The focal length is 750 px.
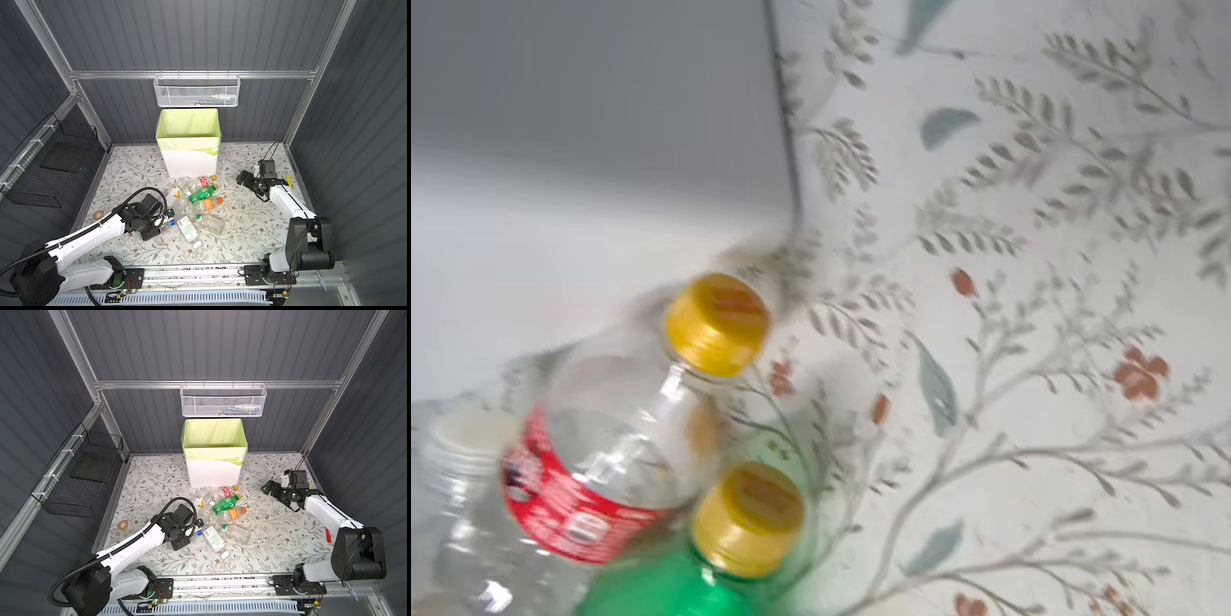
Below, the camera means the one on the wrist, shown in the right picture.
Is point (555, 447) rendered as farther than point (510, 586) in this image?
No

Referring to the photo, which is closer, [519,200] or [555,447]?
[519,200]

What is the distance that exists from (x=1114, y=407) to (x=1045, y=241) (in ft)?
0.162

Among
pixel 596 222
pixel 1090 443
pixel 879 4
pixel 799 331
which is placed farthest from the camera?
pixel 799 331

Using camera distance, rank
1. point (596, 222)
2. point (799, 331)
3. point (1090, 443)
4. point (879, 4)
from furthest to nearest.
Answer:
point (799, 331) > point (879, 4) > point (596, 222) > point (1090, 443)

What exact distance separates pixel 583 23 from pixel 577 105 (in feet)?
0.082

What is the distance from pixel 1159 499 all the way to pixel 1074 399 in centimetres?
3.5

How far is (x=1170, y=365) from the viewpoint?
0.182 meters

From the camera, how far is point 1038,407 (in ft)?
0.689

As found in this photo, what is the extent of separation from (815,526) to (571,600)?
8.6 cm

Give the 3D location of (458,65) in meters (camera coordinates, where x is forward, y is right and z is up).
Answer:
(0.208, -0.081, 0.054)

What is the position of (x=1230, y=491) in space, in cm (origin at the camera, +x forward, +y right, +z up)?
(16.9, 10.2, -4.4)

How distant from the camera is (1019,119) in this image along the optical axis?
8.60 inches

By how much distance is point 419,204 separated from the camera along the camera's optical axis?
205 mm

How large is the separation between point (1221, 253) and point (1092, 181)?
42 millimetres

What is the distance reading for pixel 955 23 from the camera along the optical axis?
237mm

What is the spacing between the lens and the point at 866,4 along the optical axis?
0.864ft

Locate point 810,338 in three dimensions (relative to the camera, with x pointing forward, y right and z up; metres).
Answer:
(0.277, -0.001, -0.010)

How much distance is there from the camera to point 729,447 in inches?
11.86

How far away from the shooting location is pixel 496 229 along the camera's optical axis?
22.3 centimetres

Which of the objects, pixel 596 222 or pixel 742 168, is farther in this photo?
pixel 742 168

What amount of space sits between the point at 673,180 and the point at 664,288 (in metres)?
0.069

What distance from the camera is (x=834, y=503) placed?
0.873 feet
